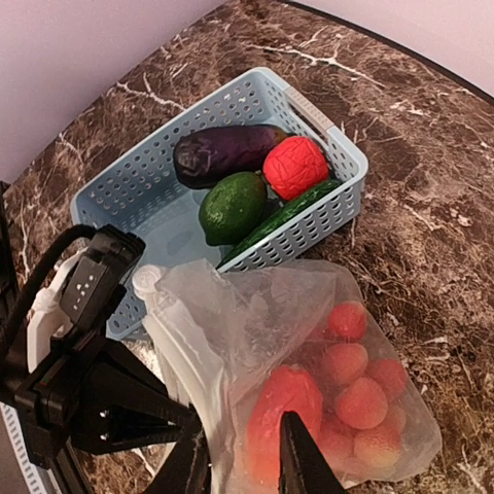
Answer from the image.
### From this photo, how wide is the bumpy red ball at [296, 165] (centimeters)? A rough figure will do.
6 cm

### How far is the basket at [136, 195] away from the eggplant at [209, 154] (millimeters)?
132 mm

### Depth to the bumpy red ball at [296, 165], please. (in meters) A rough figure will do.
0.34 m

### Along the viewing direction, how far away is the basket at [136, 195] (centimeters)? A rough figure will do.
45 cm

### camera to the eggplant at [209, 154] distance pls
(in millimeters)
379 mm

